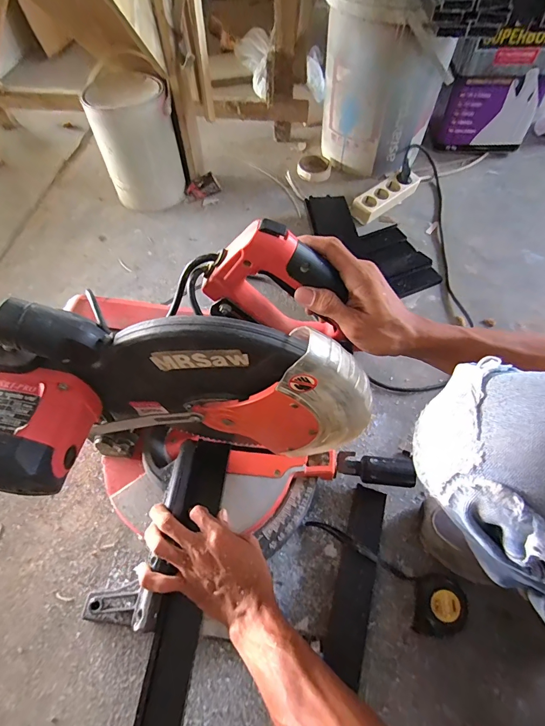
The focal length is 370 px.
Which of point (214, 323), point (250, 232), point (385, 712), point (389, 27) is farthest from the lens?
point (389, 27)

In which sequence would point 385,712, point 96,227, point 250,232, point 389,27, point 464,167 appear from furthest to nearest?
point 464,167, point 96,227, point 389,27, point 385,712, point 250,232

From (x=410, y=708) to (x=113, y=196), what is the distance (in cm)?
111.9

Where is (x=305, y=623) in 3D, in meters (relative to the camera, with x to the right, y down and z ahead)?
(0.042, 0.334, 0.478)

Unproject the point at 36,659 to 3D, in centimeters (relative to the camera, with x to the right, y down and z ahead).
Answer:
(-29.2, 36.6, 46.0)

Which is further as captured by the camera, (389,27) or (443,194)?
(443,194)

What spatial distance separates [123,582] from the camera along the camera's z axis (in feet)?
1.641

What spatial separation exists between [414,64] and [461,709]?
1.072 metres

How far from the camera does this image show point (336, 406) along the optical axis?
1.120ft

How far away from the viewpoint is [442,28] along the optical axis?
54.6 cm

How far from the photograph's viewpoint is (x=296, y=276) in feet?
1.156

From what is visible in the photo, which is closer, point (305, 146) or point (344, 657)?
point (344, 657)

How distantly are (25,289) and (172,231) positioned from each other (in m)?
0.341

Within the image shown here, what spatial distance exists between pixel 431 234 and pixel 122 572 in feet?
2.928

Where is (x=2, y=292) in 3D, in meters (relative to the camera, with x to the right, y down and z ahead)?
(-0.562, -0.148, 0.777)

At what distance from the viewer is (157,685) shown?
0.381m

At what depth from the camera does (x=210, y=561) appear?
38.8cm

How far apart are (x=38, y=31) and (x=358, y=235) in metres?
1.386

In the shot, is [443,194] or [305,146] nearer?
[443,194]

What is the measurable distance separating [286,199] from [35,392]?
0.789 m

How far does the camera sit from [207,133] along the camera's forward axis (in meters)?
1.061

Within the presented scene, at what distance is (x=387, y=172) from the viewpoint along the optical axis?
0.974 meters

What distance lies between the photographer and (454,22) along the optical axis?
54.3cm
